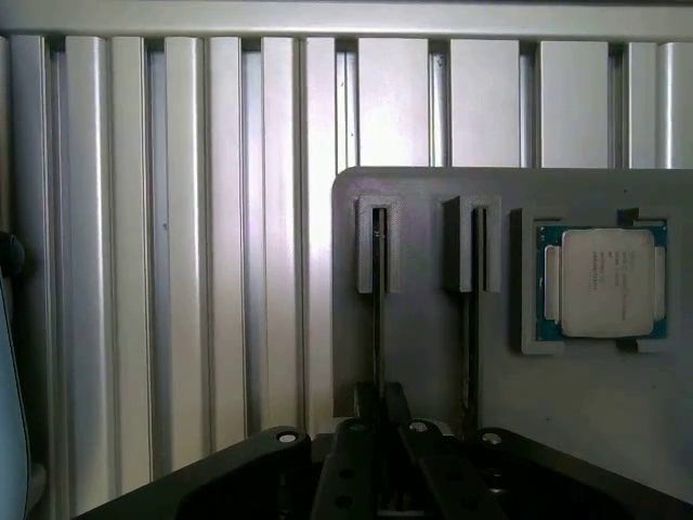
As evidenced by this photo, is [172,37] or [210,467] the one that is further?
[172,37]

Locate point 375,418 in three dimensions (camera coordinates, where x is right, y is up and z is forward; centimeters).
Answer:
(0.8, -4.3, 11.8)

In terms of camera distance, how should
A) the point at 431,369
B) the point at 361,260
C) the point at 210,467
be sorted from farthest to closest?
the point at 431,369, the point at 361,260, the point at 210,467

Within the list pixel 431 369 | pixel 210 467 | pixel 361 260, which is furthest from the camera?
pixel 431 369

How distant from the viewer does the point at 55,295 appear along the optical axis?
17.7 centimetres

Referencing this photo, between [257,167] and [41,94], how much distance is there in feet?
0.31

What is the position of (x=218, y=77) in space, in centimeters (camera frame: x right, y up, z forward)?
(-5.4, 7.9, 17.9)

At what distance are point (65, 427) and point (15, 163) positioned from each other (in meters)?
0.11

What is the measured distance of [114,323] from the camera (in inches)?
6.98

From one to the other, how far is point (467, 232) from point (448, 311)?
0.04 meters

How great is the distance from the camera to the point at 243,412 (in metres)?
0.18

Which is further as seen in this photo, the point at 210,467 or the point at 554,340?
the point at 554,340

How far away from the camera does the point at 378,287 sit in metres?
0.15

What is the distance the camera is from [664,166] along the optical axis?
18.6 centimetres

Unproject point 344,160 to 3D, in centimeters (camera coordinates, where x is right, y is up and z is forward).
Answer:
(0.0, 4.4, 18.1)

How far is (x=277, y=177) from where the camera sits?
0.18m

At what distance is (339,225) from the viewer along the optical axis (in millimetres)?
173

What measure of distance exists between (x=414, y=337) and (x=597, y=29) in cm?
15.6

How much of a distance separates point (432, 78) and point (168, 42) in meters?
0.11

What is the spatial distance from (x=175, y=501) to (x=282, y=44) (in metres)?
0.17

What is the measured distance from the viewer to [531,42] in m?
0.18

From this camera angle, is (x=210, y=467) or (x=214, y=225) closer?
(x=210, y=467)

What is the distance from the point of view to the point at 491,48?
182 millimetres
